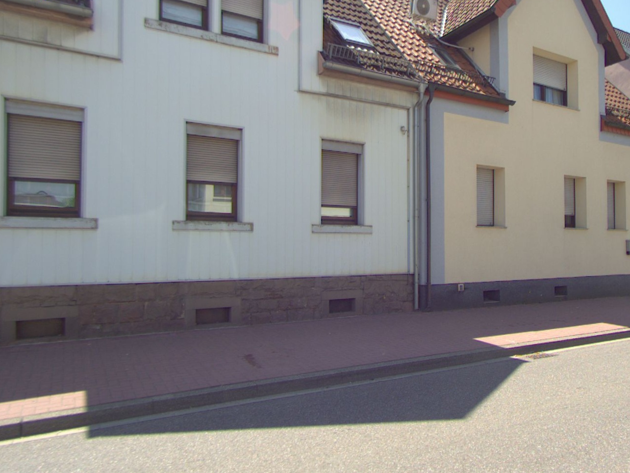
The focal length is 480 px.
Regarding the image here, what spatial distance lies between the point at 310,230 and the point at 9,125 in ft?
15.6

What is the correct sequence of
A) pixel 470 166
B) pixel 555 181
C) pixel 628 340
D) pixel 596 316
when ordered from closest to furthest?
pixel 628 340 < pixel 596 316 < pixel 470 166 < pixel 555 181

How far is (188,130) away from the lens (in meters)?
7.99

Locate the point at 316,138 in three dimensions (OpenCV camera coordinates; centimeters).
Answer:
(4, -176, 895)

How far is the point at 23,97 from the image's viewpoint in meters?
6.91

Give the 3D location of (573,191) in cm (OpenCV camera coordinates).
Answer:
(700, -118, 1257)

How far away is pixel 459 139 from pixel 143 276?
22.7 feet

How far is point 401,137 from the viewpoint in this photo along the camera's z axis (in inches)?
388

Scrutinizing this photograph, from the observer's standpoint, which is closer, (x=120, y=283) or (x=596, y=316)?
(x=120, y=283)

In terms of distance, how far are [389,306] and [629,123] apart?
366 inches

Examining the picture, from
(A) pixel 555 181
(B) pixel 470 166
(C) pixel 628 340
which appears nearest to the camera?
(C) pixel 628 340

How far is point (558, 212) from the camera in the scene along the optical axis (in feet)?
38.9

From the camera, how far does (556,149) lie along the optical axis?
11.9 m

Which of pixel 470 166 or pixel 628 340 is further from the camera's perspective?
pixel 470 166

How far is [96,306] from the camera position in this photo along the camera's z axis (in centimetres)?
733

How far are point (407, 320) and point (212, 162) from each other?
4274mm

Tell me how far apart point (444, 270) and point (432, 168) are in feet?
6.87

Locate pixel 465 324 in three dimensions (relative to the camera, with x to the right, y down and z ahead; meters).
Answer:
(2.57, 1.44, 8.09)

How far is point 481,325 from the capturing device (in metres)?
7.98

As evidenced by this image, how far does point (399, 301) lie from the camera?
9795 mm

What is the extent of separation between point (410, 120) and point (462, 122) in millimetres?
1389

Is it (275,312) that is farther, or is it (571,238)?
(571,238)

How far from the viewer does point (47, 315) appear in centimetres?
710
